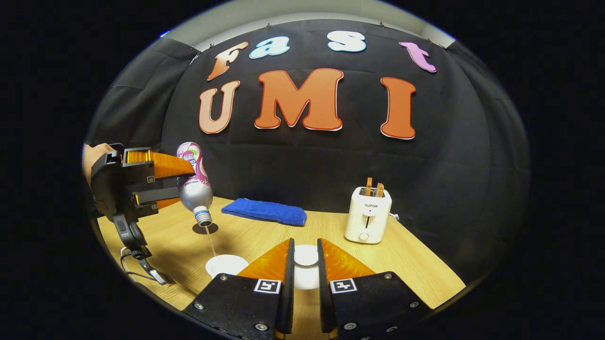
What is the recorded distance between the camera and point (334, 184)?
0.633 m

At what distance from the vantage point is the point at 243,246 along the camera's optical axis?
1.233ft

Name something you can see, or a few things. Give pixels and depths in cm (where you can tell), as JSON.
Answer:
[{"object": "cream toaster", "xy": [368, 215], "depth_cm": 37.0}, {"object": "white teacup lid", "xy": [307, 254], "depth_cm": 11.8}, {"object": "cable", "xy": [139, 275]}, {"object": "dark round coaster", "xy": [198, 229], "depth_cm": 41.6}, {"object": "folded blue cloth", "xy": [264, 211], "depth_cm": 61.8}, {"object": "wooden table", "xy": [406, 269], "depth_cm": 23.5}]

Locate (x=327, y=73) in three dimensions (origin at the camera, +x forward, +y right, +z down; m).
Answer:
(0.499, 0.101, -0.480)

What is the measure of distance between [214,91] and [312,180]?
0.801 meters

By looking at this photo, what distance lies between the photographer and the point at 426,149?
1.509 ft

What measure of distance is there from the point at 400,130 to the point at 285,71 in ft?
1.895

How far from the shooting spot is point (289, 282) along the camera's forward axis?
0.073 metres

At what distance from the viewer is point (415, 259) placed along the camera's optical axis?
0.864 ft

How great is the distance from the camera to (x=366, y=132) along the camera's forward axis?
1.753ft

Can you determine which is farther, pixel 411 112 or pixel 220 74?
pixel 220 74

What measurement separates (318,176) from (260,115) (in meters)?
0.407

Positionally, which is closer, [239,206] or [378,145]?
[378,145]

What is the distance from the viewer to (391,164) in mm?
536

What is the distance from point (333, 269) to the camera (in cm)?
8.6

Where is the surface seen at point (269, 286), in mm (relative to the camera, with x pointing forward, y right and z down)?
(62, -20, 73)

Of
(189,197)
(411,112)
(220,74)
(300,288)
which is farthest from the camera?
(220,74)

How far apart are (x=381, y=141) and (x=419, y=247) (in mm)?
459
